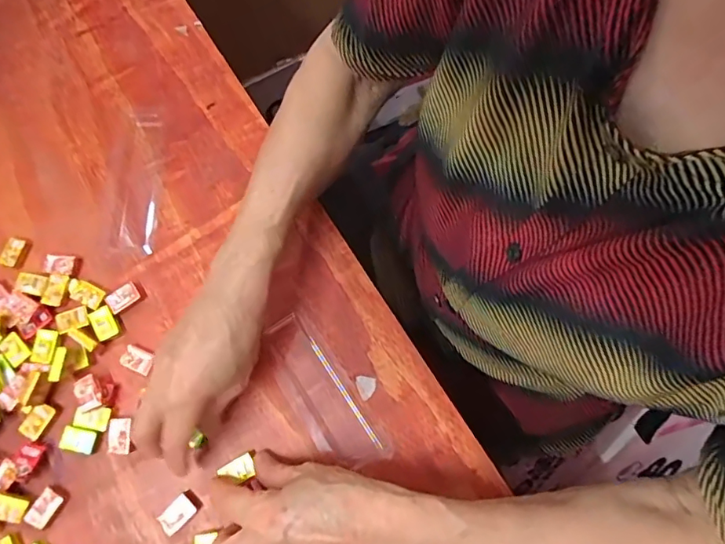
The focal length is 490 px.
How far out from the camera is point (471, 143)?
0.978 feet

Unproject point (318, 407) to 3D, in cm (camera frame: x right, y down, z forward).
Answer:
(-3.4, 10.4, 37.9)

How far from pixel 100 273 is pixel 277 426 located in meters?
0.19

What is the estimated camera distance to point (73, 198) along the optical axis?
432mm

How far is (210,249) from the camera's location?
41.3cm

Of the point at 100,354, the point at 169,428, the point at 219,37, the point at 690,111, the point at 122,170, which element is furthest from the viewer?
the point at 219,37

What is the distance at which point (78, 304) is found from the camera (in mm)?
394

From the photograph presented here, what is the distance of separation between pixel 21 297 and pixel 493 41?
1.293 feet

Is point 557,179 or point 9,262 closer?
point 557,179

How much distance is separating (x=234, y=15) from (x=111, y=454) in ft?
3.24

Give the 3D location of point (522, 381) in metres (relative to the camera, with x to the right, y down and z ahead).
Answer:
(0.140, 0.096, 0.432)

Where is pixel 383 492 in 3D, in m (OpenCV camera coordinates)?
(0.013, 0.136, 0.304)

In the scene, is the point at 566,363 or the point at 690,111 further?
the point at 566,363

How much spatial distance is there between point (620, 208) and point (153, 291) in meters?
0.34

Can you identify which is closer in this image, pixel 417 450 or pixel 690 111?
pixel 690 111

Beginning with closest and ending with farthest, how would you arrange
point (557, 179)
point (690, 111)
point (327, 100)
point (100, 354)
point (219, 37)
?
point (690, 111) → point (557, 179) → point (327, 100) → point (100, 354) → point (219, 37)

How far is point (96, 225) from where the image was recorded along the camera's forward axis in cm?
42.0

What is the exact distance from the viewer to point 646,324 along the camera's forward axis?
260 millimetres

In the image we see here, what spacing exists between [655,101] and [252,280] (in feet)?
0.80

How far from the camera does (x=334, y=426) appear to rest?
374 mm

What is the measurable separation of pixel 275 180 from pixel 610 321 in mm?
234

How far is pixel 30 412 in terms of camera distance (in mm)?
373

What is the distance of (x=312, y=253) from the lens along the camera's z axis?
0.41 metres
